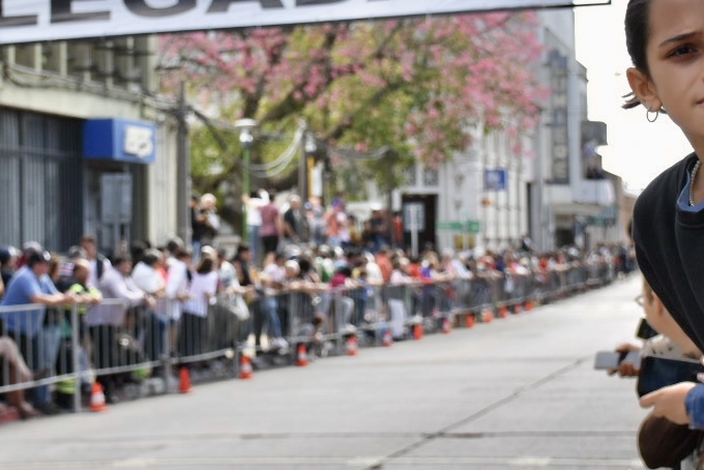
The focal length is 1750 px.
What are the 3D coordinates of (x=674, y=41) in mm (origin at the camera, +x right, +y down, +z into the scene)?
(469, -280, 2523)

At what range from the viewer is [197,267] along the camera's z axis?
23746 mm

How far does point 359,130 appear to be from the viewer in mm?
38369

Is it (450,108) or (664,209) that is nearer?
(664,209)

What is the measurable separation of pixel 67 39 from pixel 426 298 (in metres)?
23.5

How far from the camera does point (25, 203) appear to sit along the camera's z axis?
94.4ft

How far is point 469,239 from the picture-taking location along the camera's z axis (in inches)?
2762

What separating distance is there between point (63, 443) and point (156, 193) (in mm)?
19726

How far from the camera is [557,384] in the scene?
800 inches

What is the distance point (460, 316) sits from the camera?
4116cm

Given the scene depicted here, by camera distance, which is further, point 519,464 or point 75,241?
point 75,241

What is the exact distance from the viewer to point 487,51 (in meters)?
39.4

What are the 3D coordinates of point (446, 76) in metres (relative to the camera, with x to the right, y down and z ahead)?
(2.09, -3.51, 38.42)

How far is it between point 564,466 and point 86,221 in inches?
760

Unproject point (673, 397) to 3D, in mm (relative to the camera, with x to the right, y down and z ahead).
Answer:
(893, 449, 4877)

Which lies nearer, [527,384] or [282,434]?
[282,434]

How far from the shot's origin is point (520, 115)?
142 ft

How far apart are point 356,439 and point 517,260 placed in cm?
3644

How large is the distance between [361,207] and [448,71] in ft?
90.7

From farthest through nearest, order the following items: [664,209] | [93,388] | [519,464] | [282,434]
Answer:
[93,388] → [282,434] → [519,464] → [664,209]

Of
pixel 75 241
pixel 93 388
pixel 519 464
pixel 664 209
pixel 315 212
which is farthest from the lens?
pixel 315 212

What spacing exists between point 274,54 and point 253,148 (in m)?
3.65

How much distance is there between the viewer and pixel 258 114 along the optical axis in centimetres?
3708
